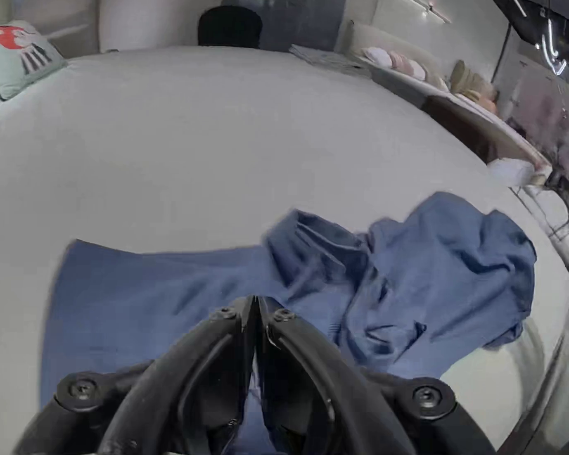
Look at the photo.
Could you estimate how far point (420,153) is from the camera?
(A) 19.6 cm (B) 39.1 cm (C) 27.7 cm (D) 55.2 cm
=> (B) 39.1 cm
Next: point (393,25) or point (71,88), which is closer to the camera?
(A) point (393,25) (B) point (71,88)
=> (B) point (71,88)
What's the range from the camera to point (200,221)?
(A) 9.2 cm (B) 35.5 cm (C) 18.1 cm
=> (C) 18.1 cm
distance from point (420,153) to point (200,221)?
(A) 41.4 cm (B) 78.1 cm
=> (A) 41.4 cm
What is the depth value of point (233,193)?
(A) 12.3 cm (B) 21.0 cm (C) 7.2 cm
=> (B) 21.0 cm
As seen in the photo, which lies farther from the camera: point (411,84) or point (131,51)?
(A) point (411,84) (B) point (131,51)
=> (A) point (411,84)
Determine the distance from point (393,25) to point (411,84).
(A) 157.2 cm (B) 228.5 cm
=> (A) 157.2 cm
